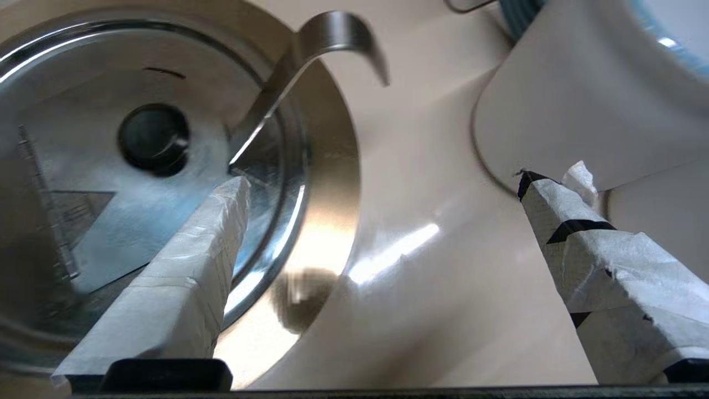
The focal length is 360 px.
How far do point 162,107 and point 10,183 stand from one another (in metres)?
0.11

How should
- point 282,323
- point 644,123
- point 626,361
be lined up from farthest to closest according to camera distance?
point 282,323 → point 644,123 → point 626,361

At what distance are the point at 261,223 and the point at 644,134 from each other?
0.20m

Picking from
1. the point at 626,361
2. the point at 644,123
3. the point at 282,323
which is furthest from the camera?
the point at 282,323

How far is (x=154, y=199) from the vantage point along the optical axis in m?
0.22

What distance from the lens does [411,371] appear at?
0.23 metres

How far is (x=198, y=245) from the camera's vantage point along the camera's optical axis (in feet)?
0.29

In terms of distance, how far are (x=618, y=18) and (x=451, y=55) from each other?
15.0 cm

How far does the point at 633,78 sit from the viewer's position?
138 millimetres

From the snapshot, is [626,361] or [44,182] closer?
[626,361]

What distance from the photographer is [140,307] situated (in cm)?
7.1

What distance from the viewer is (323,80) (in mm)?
252

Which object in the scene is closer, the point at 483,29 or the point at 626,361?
the point at 626,361

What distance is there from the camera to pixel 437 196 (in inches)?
9.93

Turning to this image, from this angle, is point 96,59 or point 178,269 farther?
point 96,59

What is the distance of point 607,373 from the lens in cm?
7.9

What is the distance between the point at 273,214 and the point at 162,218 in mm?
67

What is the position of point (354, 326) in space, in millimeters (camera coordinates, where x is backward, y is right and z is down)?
(-228, -2, 81)

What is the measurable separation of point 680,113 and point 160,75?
28.3cm

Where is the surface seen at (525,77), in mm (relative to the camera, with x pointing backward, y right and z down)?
(-191, 90, -66)

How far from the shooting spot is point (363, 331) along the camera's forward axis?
22.8 cm

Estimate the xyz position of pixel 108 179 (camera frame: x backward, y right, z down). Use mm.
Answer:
(-222, -156, -13)

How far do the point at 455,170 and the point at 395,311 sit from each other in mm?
106
